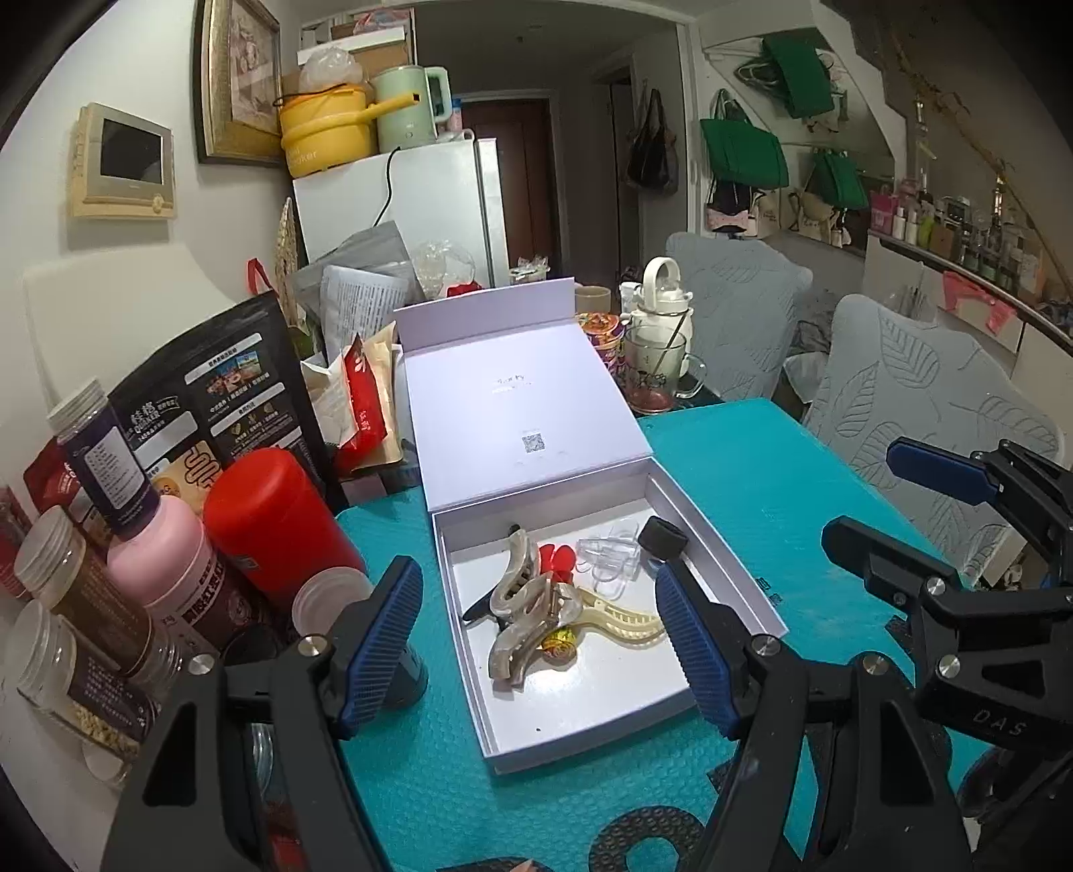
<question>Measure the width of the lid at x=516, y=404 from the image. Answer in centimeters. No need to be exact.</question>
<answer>22 centimeters</answer>
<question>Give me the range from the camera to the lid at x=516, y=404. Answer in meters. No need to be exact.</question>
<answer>0.42 meters</answer>
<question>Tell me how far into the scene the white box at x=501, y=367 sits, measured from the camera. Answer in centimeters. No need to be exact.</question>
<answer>45 centimeters</answer>
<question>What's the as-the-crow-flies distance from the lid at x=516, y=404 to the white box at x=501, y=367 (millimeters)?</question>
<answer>56 millimeters</answer>
